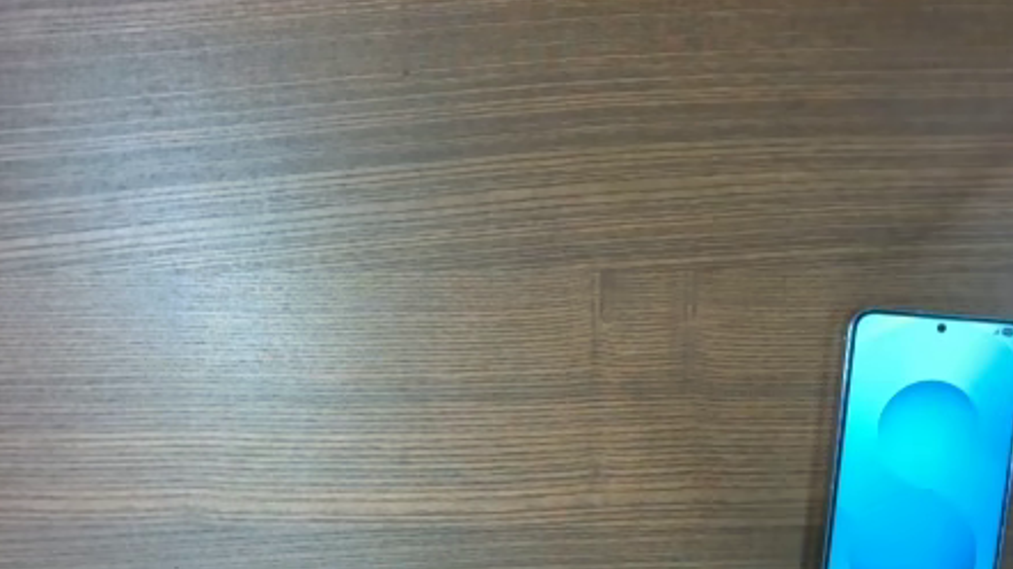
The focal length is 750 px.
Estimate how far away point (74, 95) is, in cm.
28.3
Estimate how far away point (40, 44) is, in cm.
28.1
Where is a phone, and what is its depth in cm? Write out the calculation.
Location: (936, 365)
Edges: (830, 483), (1007, 505)
Size in pixels = sqrt((1007 - 830)**2 + (505 - 483)**2) = 178 px
Actual size ~ 7.1 cm
Depth = focal length * actual size / size in pixels = 750 * 7.1 / 178 = 29.9 cm
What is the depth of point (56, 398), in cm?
29.4
